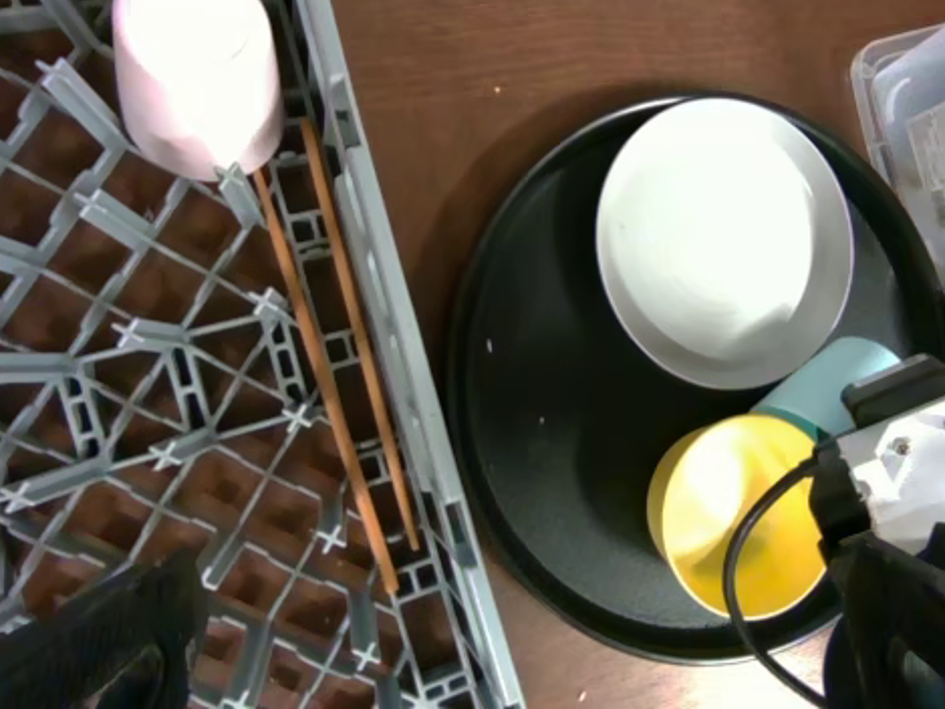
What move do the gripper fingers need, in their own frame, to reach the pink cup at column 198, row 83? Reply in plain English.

In the end effector's own frame, reaching the pink cup at column 198, row 83 takes a move of 0.132 m to the left, 0.053 m up and 0.209 m forward.

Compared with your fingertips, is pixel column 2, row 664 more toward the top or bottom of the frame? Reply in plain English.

Pixel column 2, row 664 is nearer the bottom of the frame than the fingertips.

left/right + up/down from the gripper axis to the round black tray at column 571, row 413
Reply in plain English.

The alignment correction needed for the round black tray at column 571, row 413 in the gripper's frame is 0.026 m to the right and 0.142 m down.

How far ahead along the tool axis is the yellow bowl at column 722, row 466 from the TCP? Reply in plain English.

The forward distance from the fingertips along the gripper's pointing direction to the yellow bowl at column 722, row 466 is 0.252 m.

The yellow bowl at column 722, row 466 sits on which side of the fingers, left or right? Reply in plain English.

Relative to the end effector, the yellow bowl at column 722, row 466 falls on the right.

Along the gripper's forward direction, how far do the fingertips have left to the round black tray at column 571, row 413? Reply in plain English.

The approach depth from the fingertips to the round black tray at column 571, row 413 is about 0.274 m.

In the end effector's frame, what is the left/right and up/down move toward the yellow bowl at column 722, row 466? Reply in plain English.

To line the gripper up with the yellow bowl at column 722, row 466 in its own frame, it should move 0.116 m to the right and 0.166 m down.

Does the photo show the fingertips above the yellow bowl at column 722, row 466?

No.

